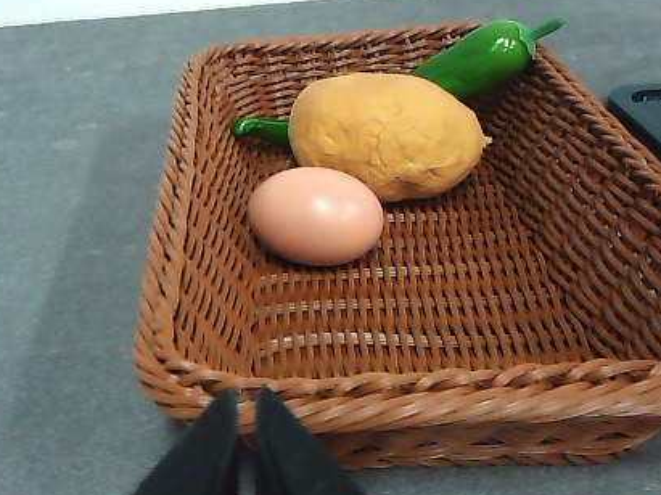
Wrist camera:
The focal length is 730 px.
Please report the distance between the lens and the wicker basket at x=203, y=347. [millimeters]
Roughly 246 millimeters.
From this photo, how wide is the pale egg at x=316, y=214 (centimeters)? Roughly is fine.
I'd say 6 centimeters.
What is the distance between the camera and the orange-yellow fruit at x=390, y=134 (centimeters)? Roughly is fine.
33 centimeters from the camera.
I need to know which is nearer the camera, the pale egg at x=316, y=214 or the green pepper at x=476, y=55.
The pale egg is closer to the camera.
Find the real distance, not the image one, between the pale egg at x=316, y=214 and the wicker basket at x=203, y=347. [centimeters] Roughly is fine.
About 9 centimeters apart.
